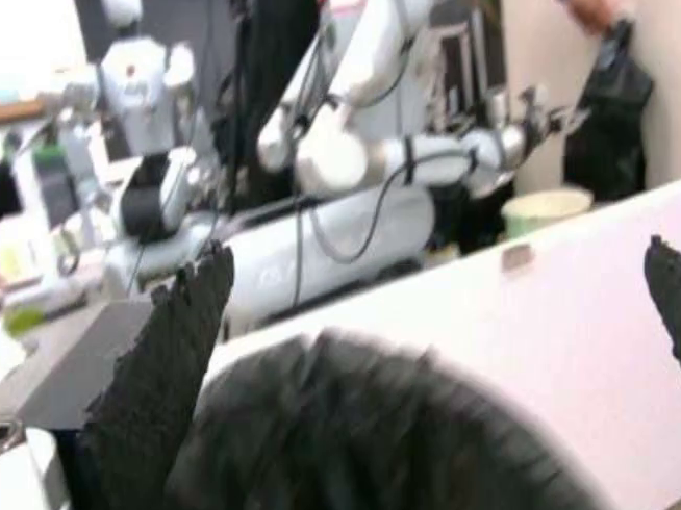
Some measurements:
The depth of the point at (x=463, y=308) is 59.2 centimeters.
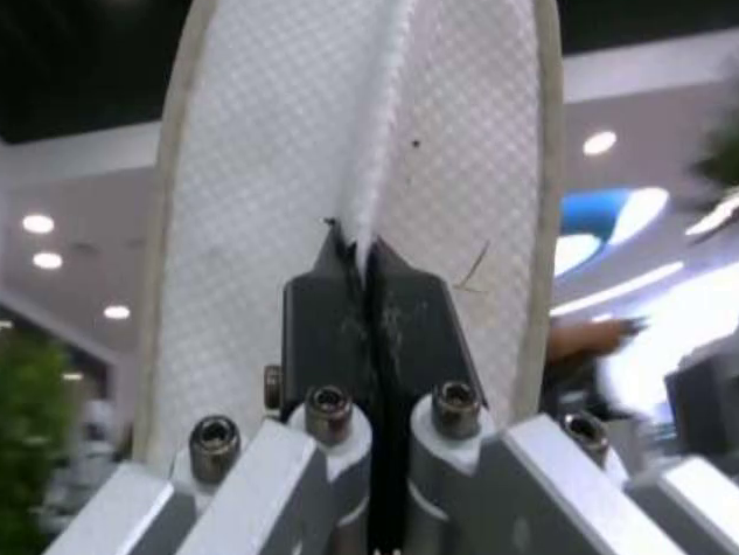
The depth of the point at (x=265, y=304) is 16.4 centimeters.
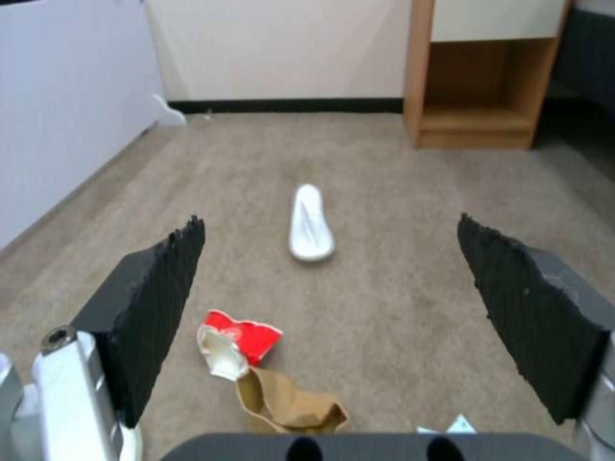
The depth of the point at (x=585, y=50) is 88.9 centimeters.
